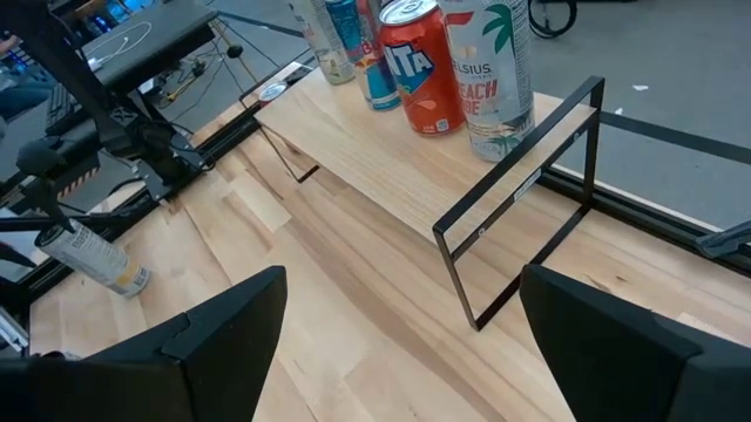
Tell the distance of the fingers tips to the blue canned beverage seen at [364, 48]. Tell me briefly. Close to 34.4cm.
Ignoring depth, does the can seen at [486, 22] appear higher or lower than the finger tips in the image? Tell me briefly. The can seen at [486, 22] is higher in the image.
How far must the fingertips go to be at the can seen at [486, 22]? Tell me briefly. 20.4cm away.
